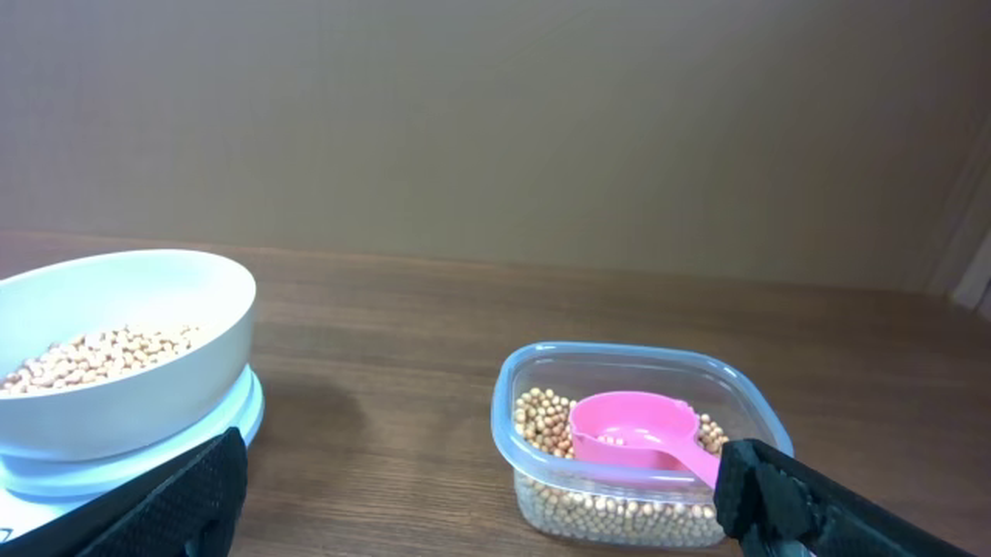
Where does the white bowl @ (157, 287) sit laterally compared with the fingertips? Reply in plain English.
Relative to the jaws, the side-to-side position of the white bowl is 24.7 cm left.
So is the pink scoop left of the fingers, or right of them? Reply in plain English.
The pink scoop is positioned to the gripper's right.
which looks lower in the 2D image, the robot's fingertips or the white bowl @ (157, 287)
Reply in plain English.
In the 2D image, the robot's fingertips appear lower than the white bowl @ (157, 287).
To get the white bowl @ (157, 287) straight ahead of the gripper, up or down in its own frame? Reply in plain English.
For pointing at the white bowl @ (157, 287), the required vertical shift in the gripper frame is down.
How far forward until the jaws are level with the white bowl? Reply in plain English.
The along-axis distance from the fingertips to the white bowl works out to 25.7 cm.
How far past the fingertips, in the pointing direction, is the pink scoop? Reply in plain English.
Measured along the approach axis, the fingertips are short of the pink scoop by 18.2 cm.
